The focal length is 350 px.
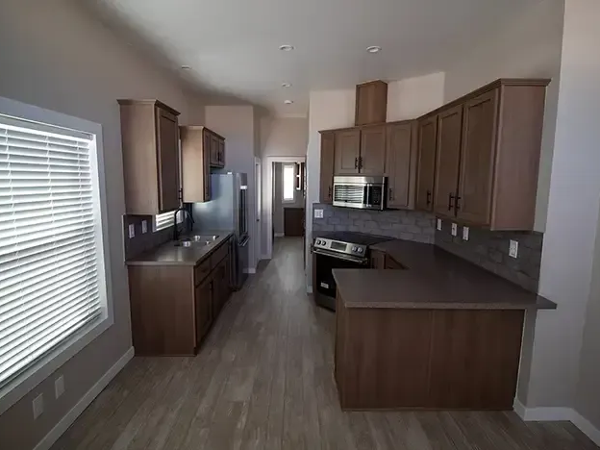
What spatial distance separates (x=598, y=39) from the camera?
2.04 meters

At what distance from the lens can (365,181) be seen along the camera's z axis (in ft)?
13.4

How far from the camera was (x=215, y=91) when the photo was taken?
15.6 ft

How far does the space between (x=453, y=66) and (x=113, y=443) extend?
13.9 ft

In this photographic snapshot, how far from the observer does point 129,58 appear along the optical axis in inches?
124

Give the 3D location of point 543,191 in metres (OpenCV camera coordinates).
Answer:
(1.53, -0.21, 2.19)

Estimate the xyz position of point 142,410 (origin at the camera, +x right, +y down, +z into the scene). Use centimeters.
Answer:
(-111, 131, 245)

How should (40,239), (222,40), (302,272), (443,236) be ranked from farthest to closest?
(302,272), (443,236), (222,40), (40,239)

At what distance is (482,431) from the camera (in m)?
2.27

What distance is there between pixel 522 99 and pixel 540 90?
0.12m

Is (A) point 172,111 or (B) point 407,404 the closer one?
(B) point 407,404

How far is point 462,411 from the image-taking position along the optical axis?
2.45 metres

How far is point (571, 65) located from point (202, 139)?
3470 mm

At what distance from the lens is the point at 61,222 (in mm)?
2269

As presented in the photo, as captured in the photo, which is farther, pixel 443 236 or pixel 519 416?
pixel 443 236

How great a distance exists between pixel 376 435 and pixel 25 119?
2.79m

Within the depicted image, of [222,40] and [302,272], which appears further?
[302,272]

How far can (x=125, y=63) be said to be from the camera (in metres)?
3.08

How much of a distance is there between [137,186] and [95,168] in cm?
47

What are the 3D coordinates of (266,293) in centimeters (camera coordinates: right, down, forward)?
(-48, 99, 501)

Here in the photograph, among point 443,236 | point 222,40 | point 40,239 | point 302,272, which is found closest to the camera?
point 40,239

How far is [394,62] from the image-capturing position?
11.4ft

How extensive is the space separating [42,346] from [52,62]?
5.71ft
